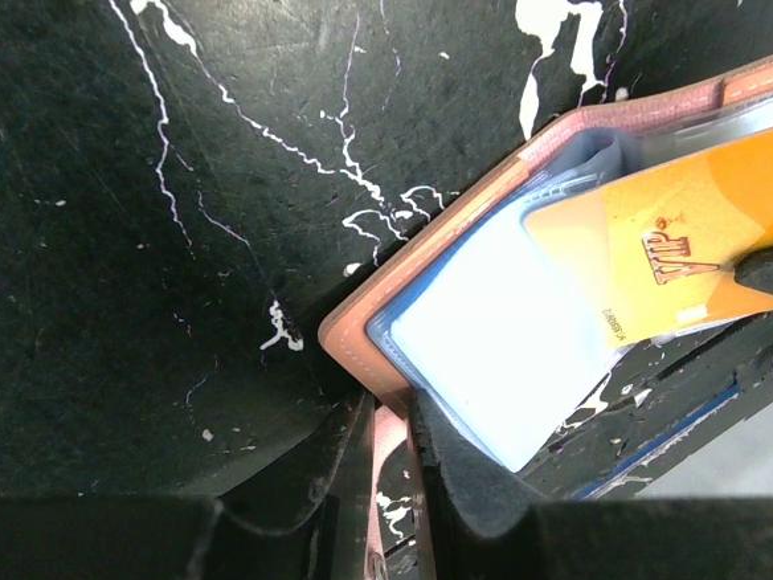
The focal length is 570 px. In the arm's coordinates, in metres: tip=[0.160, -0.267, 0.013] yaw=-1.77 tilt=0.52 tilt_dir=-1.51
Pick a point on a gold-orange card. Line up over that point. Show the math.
Gold-orange card: pixel (645, 239)
Spot straight below the gripper: (385, 391)
Error right in the image: about 0.064 m
Error up in the image: about 0.035 m
Image right, in the arm's axes = (cos(yaw), sin(yaw)) = (cos(-1.77), sin(-1.77)) = (-0.198, -0.980)
Image up, in the arm's axes = (-sin(yaw), cos(yaw)) = (0.980, -0.198)
Move = error right * image right + error up * image up = 0.064 * (-0.198, -0.980) + 0.035 * (0.980, -0.198) = (0.022, -0.070) m
New position = tip + move = (0.160, -0.267) + (0.022, -0.070) = (0.182, -0.337) m
Length of the move = sqrt(0.022^2 + (-0.070)^2) = 0.073 m
Lined up before moving (within 0.02 m)? 0.073 >= 0.02, so no
